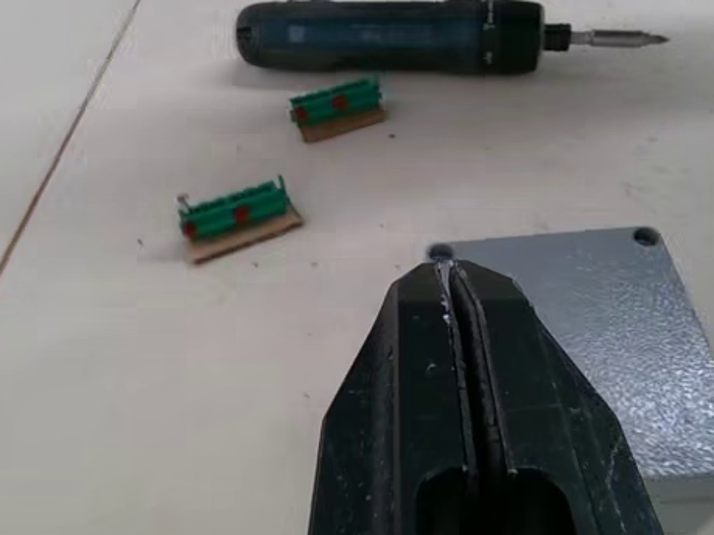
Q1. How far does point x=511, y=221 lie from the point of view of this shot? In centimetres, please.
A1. 26.7 centimetres

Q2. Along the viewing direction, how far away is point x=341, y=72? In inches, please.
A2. 14.1 inches

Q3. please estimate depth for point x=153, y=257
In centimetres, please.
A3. 27.6 centimetres

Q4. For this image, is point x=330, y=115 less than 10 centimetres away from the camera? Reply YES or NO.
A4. NO

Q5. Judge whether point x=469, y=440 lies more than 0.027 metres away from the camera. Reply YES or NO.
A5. YES

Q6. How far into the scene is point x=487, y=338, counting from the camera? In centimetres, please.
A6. 7.2 centimetres

